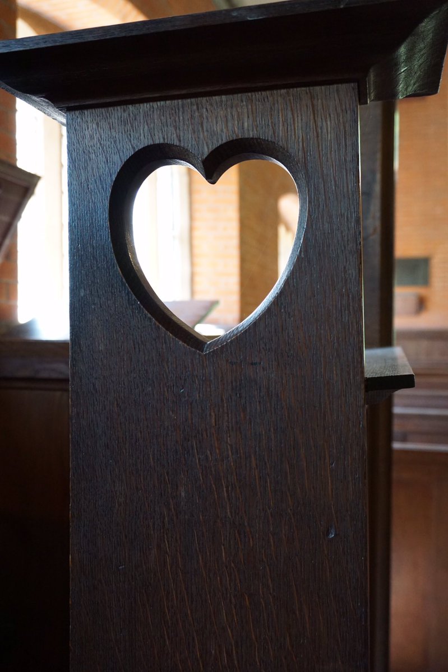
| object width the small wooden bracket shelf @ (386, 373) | 6.5 centimeters |
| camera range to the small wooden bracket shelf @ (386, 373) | 94.4 centimeters |
